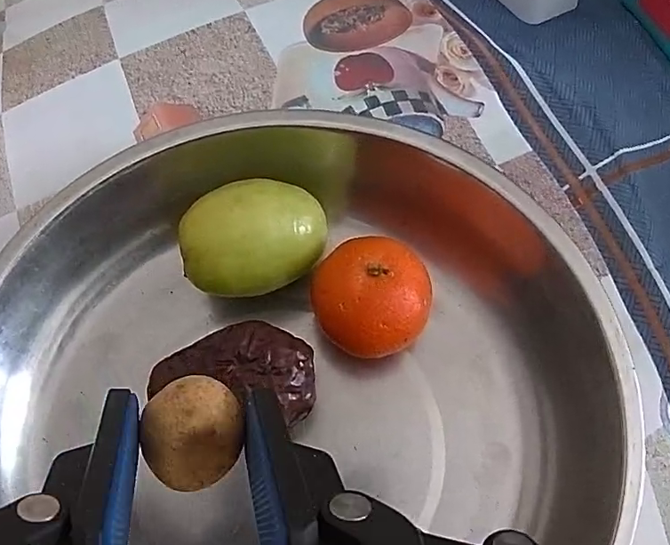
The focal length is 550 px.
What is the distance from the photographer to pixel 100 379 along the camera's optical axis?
18.0 cm

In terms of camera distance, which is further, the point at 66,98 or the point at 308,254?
the point at 66,98

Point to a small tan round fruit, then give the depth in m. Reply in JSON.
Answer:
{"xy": [192, 433], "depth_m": 0.109}

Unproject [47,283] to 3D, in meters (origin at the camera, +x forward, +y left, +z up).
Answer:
(0.175, 0.102, -0.004)

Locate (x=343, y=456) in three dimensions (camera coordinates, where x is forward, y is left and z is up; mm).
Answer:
(171, -5, -59)

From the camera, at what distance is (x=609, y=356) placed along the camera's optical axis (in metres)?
0.152

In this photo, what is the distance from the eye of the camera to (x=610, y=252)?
0.194m

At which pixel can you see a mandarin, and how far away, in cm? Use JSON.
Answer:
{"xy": [370, 295], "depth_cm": 16.0}

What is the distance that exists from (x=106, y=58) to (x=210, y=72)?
5.5cm

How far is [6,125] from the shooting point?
0.217 meters

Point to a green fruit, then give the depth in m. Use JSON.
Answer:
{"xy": [252, 237], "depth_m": 0.168}

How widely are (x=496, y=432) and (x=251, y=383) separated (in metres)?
0.085

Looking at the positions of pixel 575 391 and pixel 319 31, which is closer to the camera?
pixel 575 391

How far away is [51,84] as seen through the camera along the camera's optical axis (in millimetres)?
226

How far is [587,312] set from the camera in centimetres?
15.9

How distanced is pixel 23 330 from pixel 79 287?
2.7cm

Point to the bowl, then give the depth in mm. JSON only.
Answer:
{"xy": [543, 454], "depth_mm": 166}

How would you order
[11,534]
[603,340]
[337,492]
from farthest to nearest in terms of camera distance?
[603,340], [337,492], [11,534]

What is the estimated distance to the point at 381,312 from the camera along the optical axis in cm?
16.0

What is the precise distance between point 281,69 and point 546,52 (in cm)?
13.1

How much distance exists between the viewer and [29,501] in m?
0.068
